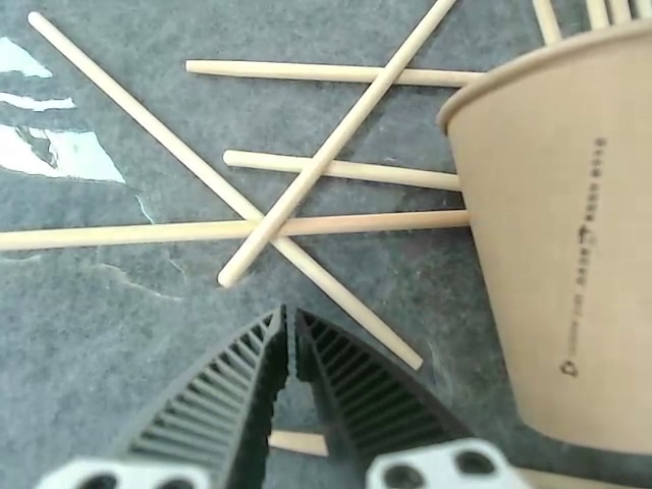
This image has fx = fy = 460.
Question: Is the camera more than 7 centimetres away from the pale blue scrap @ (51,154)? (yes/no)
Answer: Yes

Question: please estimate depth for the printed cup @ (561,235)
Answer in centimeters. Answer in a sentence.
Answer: The printed cup @ (561,235) lies at roughly 9.6 centimetres from the camera.

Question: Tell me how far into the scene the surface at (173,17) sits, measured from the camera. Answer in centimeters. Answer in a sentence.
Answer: The range from the camera to the surface at (173,17) is 18.4 centimetres.

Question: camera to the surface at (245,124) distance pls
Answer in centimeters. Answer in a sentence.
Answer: Measured from the camera, the surface at (245,124) is 17.2 centimetres away.

